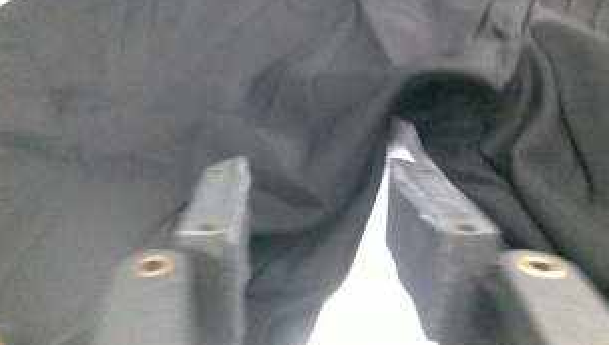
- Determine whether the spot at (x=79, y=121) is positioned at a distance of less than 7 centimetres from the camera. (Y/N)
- N
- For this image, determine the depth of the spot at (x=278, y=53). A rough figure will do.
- 17 centimetres
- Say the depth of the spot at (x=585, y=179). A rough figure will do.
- 14 centimetres
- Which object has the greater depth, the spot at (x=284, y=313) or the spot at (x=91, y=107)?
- the spot at (x=91, y=107)
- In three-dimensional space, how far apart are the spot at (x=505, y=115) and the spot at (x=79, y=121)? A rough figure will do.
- 15 centimetres
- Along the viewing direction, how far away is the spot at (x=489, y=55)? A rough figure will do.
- 16 centimetres
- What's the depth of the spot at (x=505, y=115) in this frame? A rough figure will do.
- 15 centimetres
